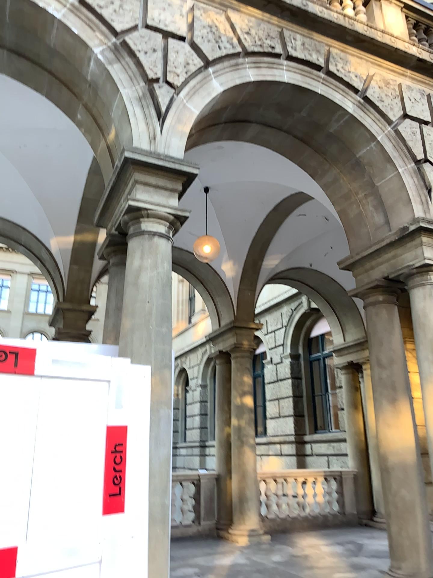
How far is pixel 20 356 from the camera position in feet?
8.66

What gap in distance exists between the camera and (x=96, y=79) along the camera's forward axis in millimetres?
4105

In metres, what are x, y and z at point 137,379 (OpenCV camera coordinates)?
(-0.50, 0.62, 3.09)

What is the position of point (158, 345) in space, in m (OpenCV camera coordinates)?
(-0.40, 0.44, 3.37)

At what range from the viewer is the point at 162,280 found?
3.58 m

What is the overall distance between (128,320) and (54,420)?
0.97 m

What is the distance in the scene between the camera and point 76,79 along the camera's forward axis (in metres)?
4.37

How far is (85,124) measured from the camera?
4742 millimetres

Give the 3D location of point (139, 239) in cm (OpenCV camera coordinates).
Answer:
(-60, -34, 379)

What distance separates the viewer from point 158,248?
3652 millimetres

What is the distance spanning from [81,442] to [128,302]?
1.10 meters

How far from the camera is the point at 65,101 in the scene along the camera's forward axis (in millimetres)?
4688

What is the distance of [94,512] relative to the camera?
274 centimetres

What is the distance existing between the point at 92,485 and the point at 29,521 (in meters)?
0.39

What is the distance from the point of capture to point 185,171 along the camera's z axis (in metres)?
3.83
